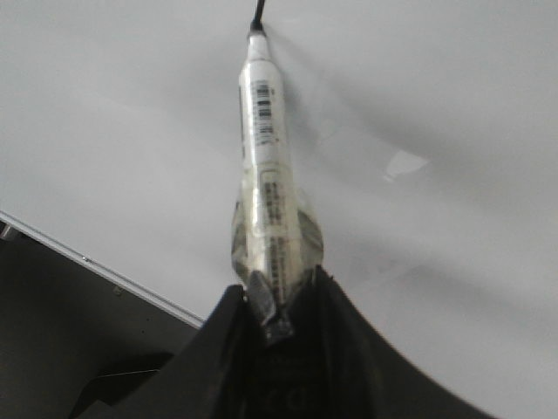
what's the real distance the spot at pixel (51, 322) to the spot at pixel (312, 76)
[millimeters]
1110 mm

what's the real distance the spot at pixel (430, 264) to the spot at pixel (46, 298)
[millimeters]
1119 mm

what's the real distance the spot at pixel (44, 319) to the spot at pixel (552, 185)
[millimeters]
1176 mm

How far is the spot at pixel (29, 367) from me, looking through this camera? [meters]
1.04 m

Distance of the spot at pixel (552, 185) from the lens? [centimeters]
17 cm

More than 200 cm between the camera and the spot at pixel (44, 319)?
nope

